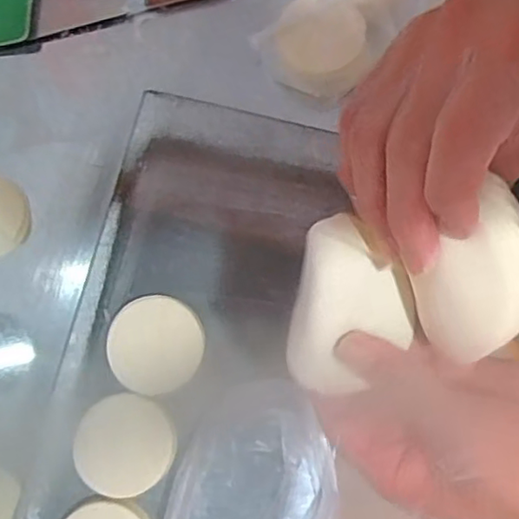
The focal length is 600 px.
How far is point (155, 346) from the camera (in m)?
0.547
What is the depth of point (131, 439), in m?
0.534
